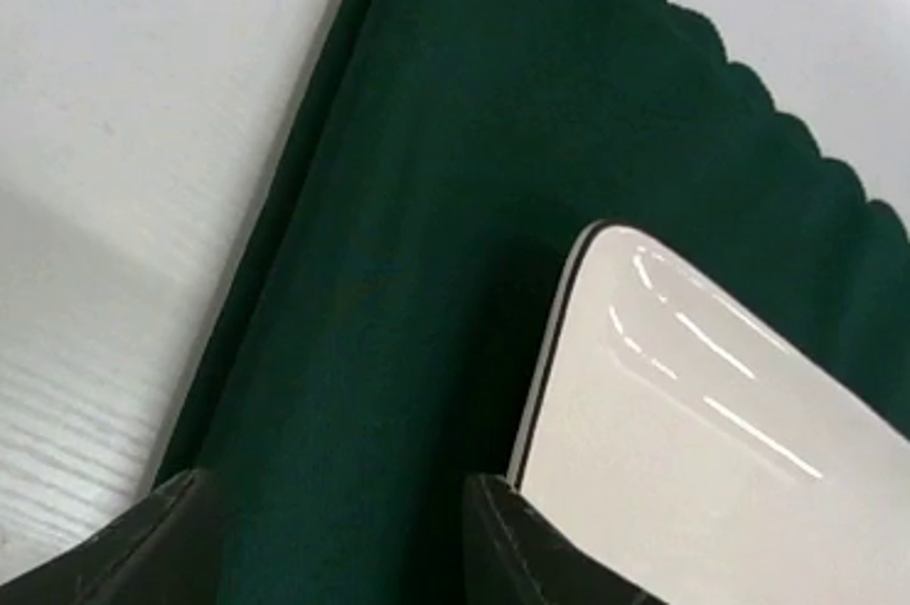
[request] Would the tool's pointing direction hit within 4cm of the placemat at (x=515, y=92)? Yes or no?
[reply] no
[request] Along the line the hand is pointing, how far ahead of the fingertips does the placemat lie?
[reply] 17.6cm
